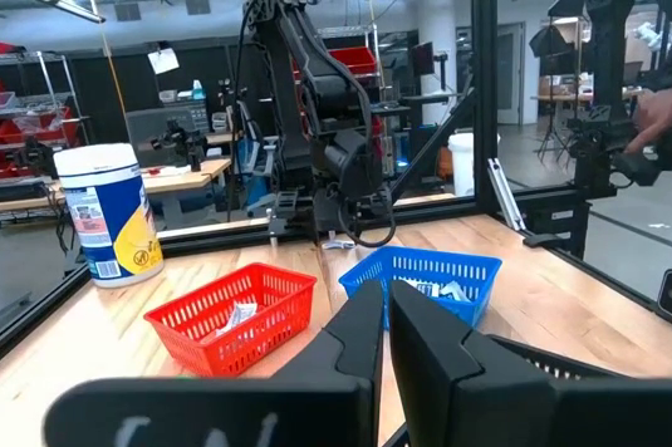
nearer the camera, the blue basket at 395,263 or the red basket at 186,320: red basket
